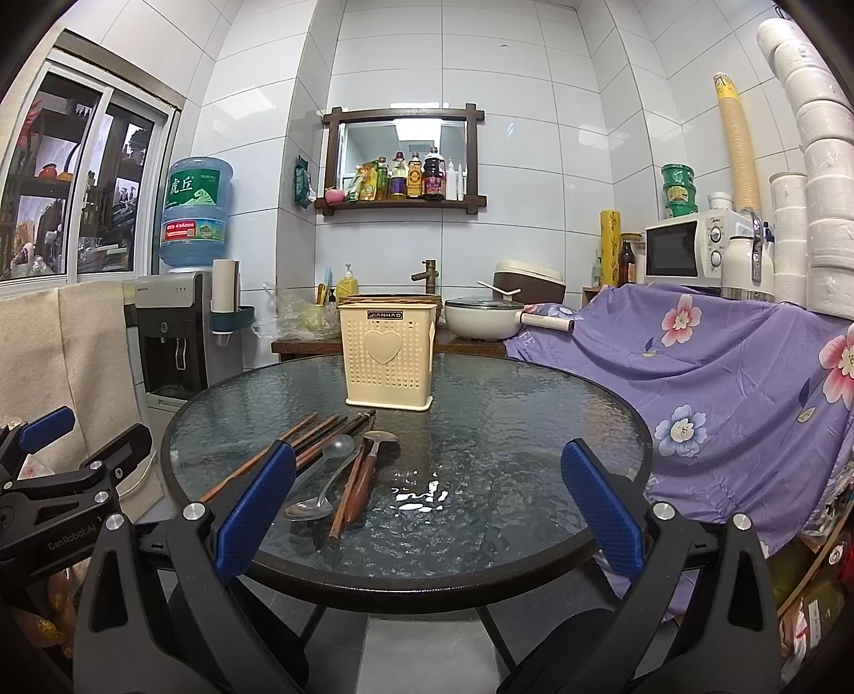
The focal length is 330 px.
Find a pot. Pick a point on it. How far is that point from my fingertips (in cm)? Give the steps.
Where the fingertips would meet: pixel (428, 435), depth ≈ 12.9 cm
Pot: pixel (473, 316), depth ≈ 105.2 cm
Ahead = object depth − fingertip depth = 105.2 − 12.9 = 92.3 cm
Right of the fingertips ≈ 15.1 cm
Down from the fingertips ≈ -12.6 cm
Total distance = √(ahead² + right² + down²) = √(92.3² + 15.1² + (-12.6)²) = 94.4 cm
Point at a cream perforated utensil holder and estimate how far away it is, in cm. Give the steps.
Position in the image: (387, 338)
Edges: (344, 353), (432, 357)
Size in the image = √((432 − 344)² + (357 − 353)²) = 88 px
True size ≈ 13.5 cm
Distance from the camera = focal length × true size ÷ size in the image = 330 × 13.5 ÷ 88 = 50.6 cm
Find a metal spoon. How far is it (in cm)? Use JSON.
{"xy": [318, 507], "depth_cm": 25.0}
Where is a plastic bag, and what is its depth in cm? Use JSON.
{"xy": [298, 319], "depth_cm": 110.4}
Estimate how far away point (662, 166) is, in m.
0.99
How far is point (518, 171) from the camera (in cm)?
137.3
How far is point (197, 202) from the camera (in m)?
0.81
